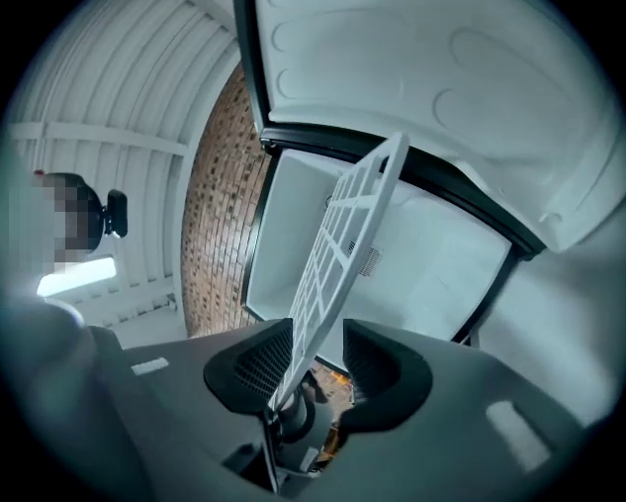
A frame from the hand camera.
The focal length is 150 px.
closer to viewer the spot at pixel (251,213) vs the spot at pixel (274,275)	spot at pixel (274,275)
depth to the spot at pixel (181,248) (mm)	1172
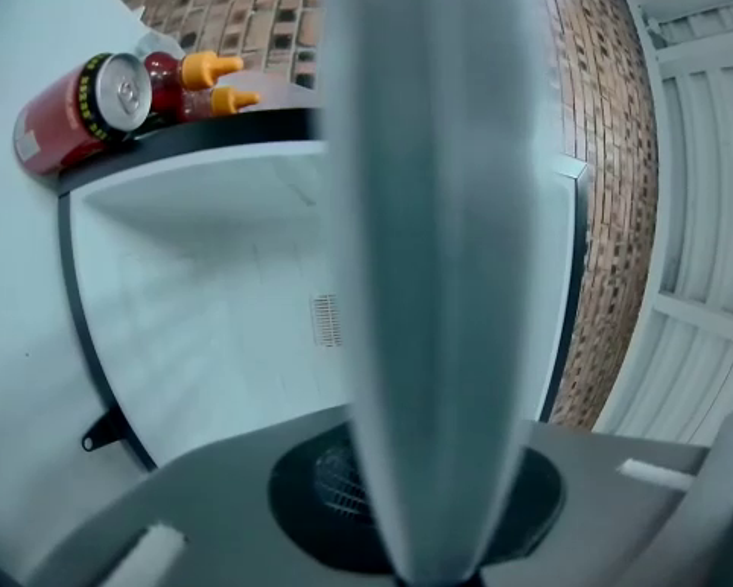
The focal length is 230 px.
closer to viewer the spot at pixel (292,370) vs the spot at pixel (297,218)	spot at pixel (297,218)
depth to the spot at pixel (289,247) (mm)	329
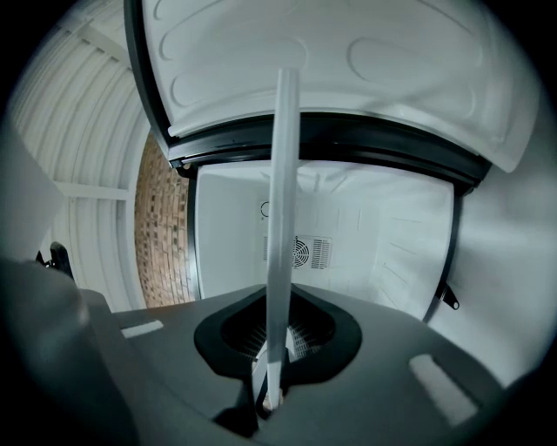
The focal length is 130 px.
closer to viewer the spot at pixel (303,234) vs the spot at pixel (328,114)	spot at pixel (328,114)
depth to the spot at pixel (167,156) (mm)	136
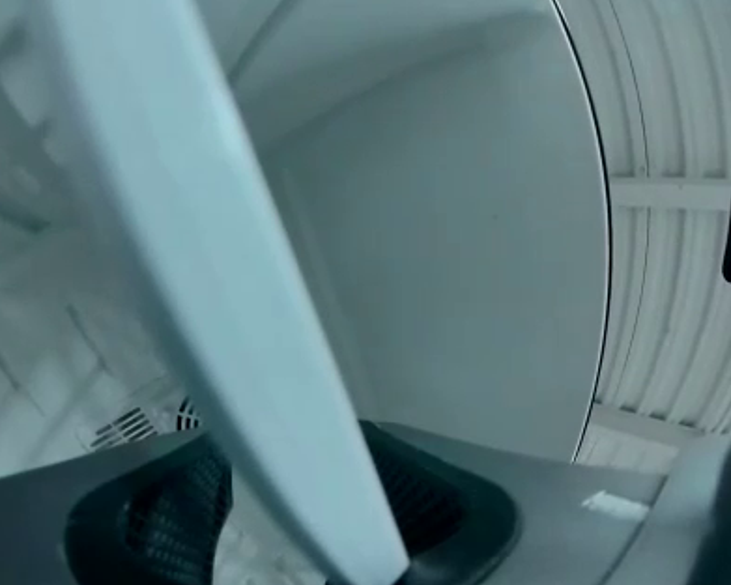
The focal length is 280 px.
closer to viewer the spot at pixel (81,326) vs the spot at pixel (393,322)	spot at pixel (81,326)
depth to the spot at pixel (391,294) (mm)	196
